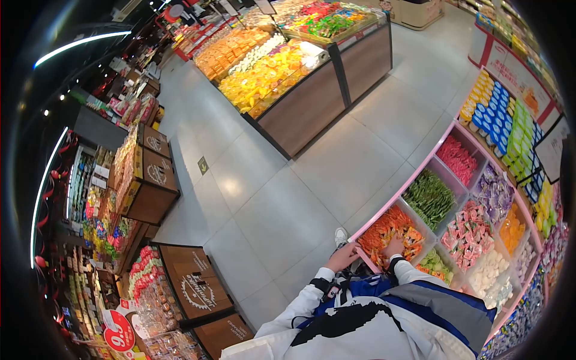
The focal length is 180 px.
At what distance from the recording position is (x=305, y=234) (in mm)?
1498

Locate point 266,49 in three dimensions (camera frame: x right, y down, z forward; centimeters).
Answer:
(-25.0, -117.8, 133.4)

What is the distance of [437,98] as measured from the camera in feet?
4.380

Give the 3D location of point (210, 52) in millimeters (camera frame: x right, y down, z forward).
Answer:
(-961, -1465, 1559)

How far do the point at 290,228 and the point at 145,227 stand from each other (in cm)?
238.7

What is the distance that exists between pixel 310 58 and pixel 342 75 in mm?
321

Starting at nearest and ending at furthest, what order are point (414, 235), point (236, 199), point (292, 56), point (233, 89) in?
point (414, 235)
point (292, 56)
point (233, 89)
point (236, 199)

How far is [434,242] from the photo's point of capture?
530mm

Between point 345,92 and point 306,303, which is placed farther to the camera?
point 345,92

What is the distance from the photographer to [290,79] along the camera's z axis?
3.652 ft

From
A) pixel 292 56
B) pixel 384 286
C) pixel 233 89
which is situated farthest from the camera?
pixel 233 89

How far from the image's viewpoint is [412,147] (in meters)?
1.376

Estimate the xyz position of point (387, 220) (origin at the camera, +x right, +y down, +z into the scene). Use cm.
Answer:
(38.5, 16.5, 68.5)

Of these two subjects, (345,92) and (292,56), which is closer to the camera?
(292,56)

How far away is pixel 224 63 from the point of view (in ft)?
4.533

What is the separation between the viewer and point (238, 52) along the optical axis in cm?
138.1

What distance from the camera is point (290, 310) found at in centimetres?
39.4

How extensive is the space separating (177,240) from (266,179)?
5.178 feet

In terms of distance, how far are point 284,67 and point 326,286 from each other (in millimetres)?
1343

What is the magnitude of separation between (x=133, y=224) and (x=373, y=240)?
3031 mm

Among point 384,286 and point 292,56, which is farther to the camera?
point 292,56

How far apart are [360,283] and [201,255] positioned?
174.7cm

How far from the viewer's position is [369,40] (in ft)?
3.654
